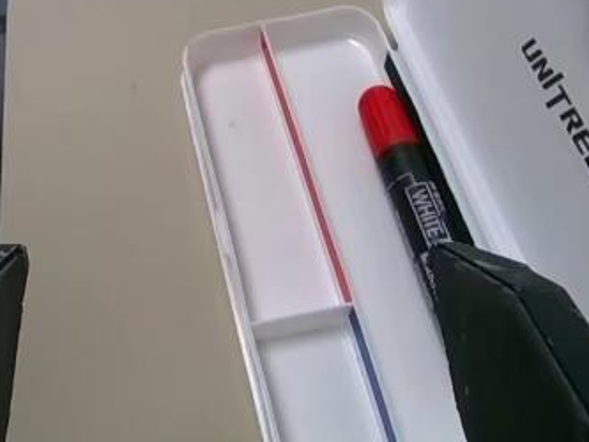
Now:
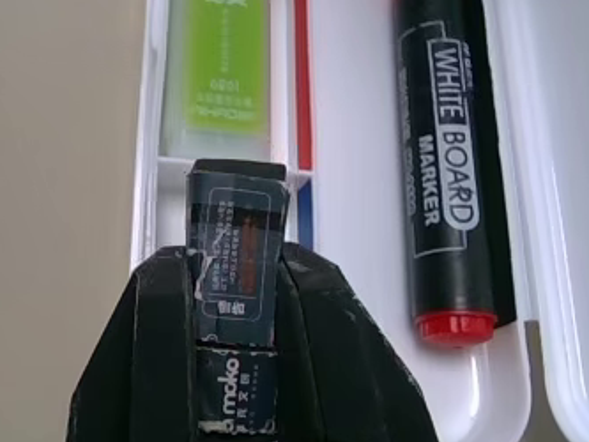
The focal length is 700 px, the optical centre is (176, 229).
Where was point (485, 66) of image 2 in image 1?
[449, 193]
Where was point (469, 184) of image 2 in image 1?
hidden
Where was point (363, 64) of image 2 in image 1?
[368, 215]
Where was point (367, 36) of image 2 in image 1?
[365, 195]
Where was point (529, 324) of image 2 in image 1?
hidden
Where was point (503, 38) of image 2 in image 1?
[457, 169]
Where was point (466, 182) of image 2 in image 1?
hidden
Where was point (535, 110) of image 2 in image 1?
[493, 213]
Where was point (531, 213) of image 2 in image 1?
hidden
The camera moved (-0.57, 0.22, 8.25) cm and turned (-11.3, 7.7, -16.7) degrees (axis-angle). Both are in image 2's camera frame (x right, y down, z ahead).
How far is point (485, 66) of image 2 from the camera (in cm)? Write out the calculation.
Match in image 1: (449, 193)
Lens distortion: small
Without the rotation = (449, 193) rotated by (11.3, -7.7, 16.7) degrees = (369, 124)
Shift in x = 369 − 485 = -116 px
Pixels from centre = 369 − 176 = 193 px
Depth = (focal length × move right − pixels from centre × move ahead) / shift = (700 × (-0.57) − 193 × 8.25) / (-116) = (-399 − 1592.25) / (-116) = -1991.25 / (-116) = 17.2 cm
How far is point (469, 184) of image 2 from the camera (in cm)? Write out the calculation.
Match in image 1: hidden, so can't triangulate
Estimated depth ≈ 16.1 cm
